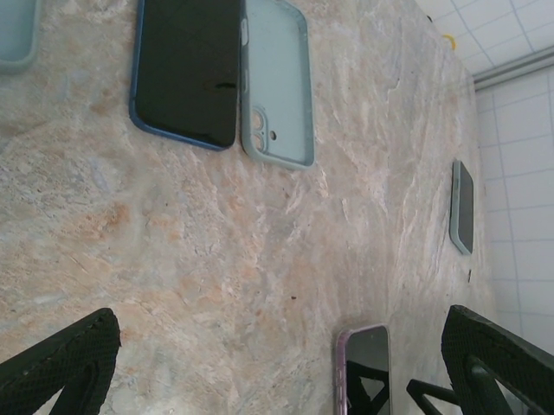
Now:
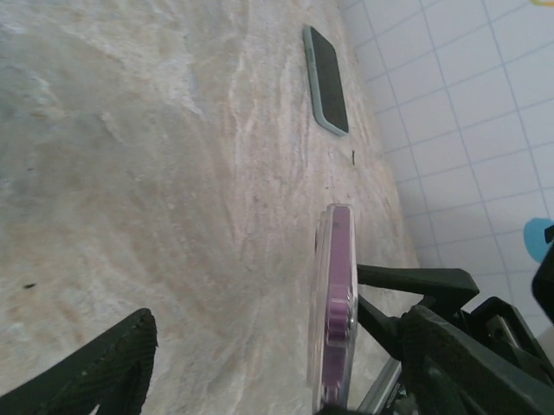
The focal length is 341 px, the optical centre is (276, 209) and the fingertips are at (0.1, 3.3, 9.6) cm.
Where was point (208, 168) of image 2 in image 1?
[383, 252]
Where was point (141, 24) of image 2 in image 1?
[370, 145]
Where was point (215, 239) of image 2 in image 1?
[377, 306]
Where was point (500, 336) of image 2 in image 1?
out of view
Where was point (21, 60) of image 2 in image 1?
[318, 158]
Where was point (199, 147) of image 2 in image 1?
[382, 236]
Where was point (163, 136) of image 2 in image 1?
[366, 222]
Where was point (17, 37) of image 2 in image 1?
[320, 145]
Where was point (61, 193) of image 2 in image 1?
[316, 243]
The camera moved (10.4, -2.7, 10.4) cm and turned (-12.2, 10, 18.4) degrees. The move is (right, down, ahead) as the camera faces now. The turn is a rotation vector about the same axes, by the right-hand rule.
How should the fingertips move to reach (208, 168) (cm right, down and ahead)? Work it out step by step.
In image 1: (383, 252)
Lens distortion: small
Corrected for the turn = (383, 252) rotated by (12.2, -10, -18.4) degrees = (318, 154)
Parallax in x = 318 − 208 = 110 px
Pixels from centre = 318 − 276 = 42 px
Depth = (focal length × move right − pixels from centre × move ahead) / parallax = (341 × 10.4 − 42 × 10.4) / 110 = (3546.4 − 436.8) / 110 = 3109.6 / 110 = 28.3 cm
Right of the camera = (x − centre x) × depth / focal length = (208 − 276) × 28.3 / 341 = -5.6 cm
Down from the camera = (y − centre y) × depth / focal length = (168 − 209) × 28.3 / 341 = -3.4 cm
Offset = (right, down, depth) − fingertips = (-5.6, -3.4, 28.3) − (0.1, 3.3, 9.6) = (-5.7, -6.7, 18.7) cm
If I closed now, would that point be between the fingertips? no
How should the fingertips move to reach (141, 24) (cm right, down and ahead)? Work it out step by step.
In image 1: (370, 145)
Lens distortion: small
Corrected for the turn = (370, 145) rotated by (12.2, -10, -18.4) degrees = (276, 51)
Parallax in x = 276 − 141 = 135 px
Pixels from centre = 276 − 276 = 0 px
Depth = (focal length × move right − pixels from centre × move ahead) / parallax = (341 × 10.4 − 0 × 10.4) / 135 = (3546.4 − 0) / 135 = 3546.4 / 135 = 26.3 cm
Right of the camera ≈ -10.5 cm
Down from the camera ≈ -14.5 cm
Offset = (right, down, depth) − fingertips = (-10.5, -14.5, 26.3) − (0.1, 3.3, 9.6) = (-10.6, -17.8, 16.7) cm
If I closed now, would that point be between the fingertips? no
